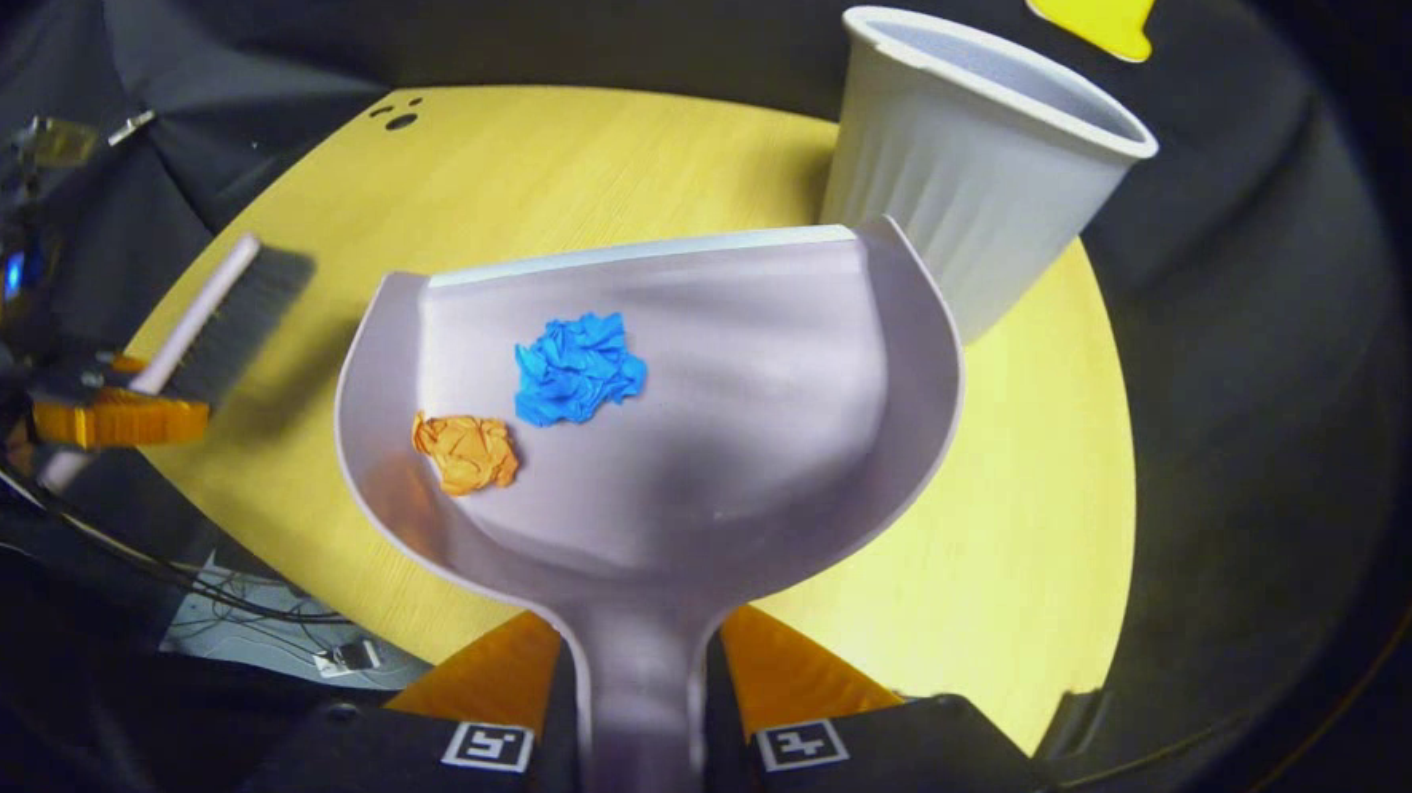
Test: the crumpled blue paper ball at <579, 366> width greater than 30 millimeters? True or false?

True

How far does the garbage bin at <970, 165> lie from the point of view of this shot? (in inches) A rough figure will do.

7 inches

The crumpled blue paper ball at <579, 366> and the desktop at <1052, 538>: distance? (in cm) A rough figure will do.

36 centimeters

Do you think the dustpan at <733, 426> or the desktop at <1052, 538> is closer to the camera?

The dustpan

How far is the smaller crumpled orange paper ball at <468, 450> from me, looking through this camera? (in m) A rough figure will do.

0.17 meters

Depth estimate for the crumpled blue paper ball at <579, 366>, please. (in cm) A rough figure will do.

18 centimeters

